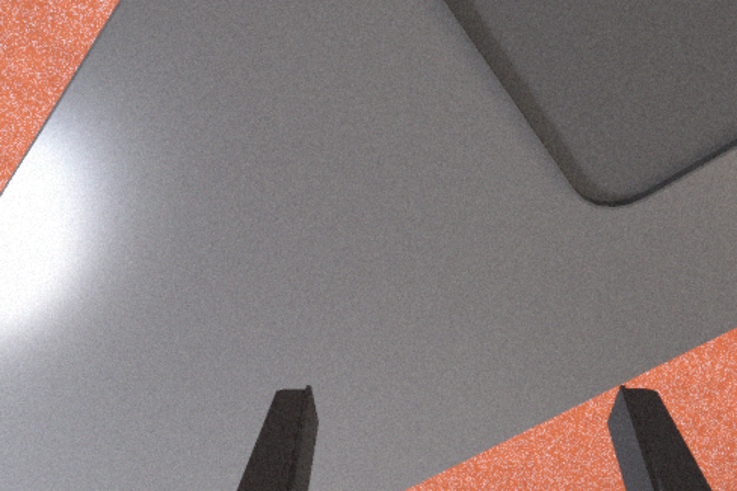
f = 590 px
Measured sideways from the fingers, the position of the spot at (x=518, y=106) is 5.4 cm right.
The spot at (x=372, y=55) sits 29.4 cm from the gripper's fingertips.
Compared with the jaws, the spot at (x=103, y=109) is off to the left.
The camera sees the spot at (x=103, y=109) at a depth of 39.3 cm.
